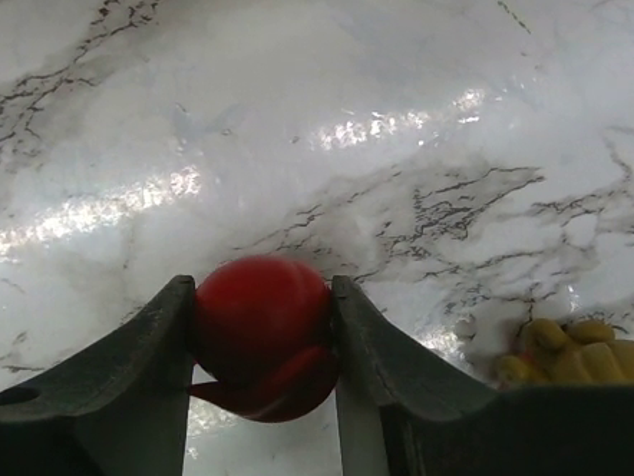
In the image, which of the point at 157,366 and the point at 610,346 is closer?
the point at 157,366

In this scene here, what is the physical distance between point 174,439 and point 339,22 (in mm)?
125

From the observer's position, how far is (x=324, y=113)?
17.0cm

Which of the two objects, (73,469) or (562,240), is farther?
(562,240)

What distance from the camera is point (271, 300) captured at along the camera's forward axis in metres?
0.125

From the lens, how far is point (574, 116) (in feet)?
0.565

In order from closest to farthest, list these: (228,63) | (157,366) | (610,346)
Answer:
(157,366) → (610,346) → (228,63)

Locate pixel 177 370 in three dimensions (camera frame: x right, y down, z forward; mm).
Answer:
(-28, 27, 113)

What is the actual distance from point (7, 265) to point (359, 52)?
0.417 ft

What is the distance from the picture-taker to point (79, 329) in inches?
6.77

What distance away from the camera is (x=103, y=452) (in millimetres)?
69

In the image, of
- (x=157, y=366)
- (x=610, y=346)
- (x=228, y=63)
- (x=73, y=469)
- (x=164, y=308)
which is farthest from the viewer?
(x=228, y=63)

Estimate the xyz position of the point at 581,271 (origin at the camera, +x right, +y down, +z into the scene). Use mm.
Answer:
(80, 10, 175)

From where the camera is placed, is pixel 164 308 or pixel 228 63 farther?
pixel 228 63

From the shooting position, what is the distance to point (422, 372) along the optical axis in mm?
87

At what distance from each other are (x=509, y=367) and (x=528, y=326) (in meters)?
0.016

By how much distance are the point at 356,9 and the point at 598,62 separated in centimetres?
7.5

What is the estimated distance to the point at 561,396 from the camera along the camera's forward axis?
3.5 centimetres

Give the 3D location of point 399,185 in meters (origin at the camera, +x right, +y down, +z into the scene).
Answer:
(0.025, -0.016, 0.172)

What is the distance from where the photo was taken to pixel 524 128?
0.172 meters

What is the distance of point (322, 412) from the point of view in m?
0.175

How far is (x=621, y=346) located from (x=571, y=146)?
63mm

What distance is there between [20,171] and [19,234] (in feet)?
0.064
